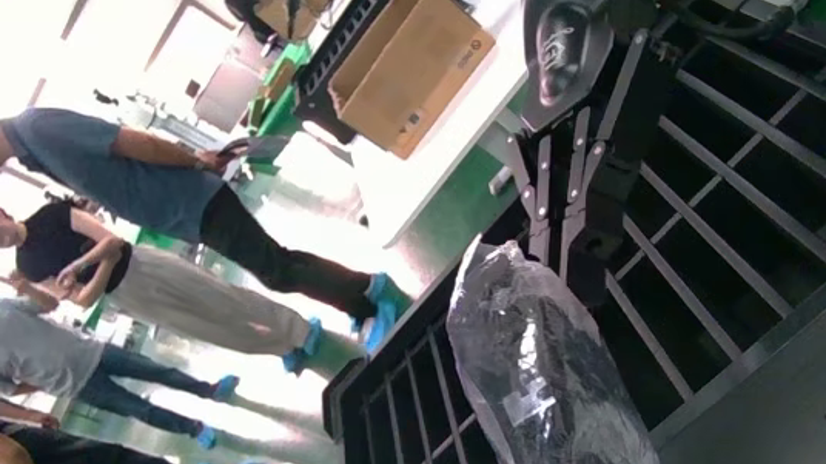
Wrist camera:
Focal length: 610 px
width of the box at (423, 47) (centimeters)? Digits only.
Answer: 29.2
